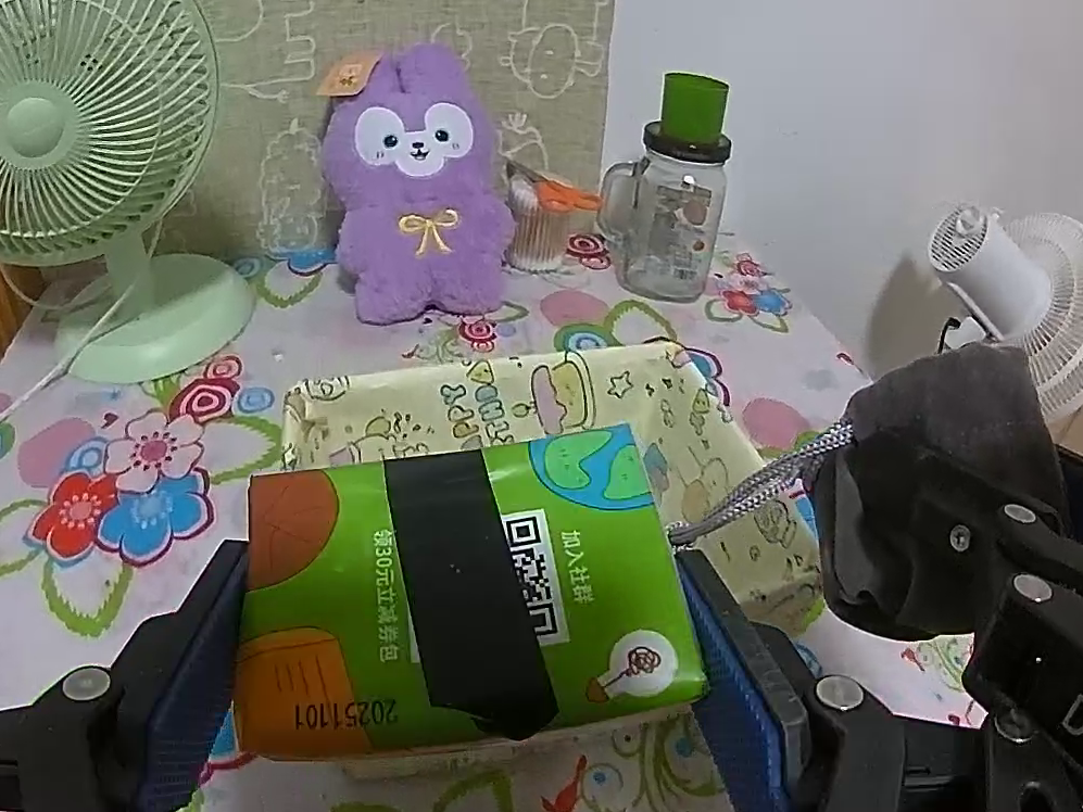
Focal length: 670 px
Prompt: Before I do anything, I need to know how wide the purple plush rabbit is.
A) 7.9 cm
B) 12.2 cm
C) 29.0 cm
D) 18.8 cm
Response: B) 12.2 cm

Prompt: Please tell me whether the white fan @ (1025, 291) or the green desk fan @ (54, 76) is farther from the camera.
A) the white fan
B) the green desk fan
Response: A) the white fan

